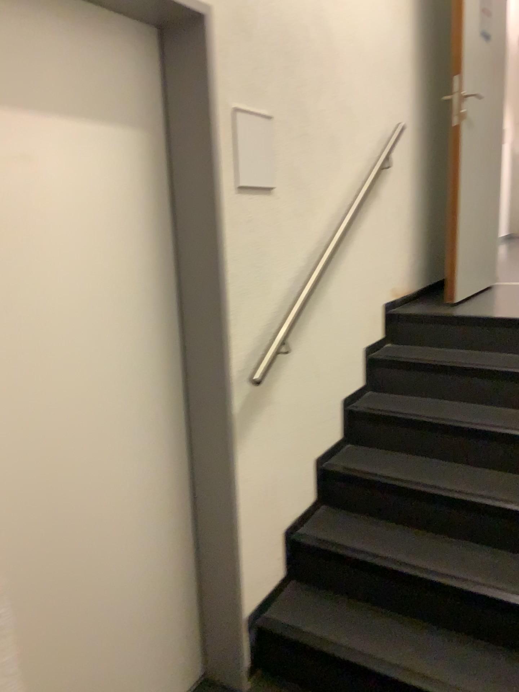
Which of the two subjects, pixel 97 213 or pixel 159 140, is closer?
pixel 97 213

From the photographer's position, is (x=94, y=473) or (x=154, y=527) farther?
(x=154, y=527)

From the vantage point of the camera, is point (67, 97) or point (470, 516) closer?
point (67, 97)

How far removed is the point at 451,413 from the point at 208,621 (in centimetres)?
122

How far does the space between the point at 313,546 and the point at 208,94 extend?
152cm

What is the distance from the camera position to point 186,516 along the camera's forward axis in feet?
5.86

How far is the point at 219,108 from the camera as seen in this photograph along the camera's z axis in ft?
5.15

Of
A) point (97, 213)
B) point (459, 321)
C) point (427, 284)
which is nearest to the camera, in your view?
point (97, 213)

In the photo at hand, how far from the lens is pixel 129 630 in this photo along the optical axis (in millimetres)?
1618

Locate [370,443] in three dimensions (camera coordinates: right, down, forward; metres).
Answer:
(0.47, 0.44, 2.43)

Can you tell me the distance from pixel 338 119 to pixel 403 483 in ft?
4.71

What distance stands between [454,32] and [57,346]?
251cm

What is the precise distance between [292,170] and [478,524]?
54.7 inches

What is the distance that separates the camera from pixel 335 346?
7.93 ft

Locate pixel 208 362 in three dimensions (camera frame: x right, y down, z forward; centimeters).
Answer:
(-14, 7, 165)

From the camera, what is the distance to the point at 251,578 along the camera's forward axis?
6.30ft

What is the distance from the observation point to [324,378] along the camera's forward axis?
2336 mm

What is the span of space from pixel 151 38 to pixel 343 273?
1212 millimetres

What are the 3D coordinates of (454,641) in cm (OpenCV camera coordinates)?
(61, 94, 179)

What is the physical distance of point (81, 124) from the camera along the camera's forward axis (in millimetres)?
1343

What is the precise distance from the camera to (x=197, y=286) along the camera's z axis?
1599mm

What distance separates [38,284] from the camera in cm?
127

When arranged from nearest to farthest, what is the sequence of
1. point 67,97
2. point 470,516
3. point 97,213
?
1. point 67,97
2. point 97,213
3. point 470,516
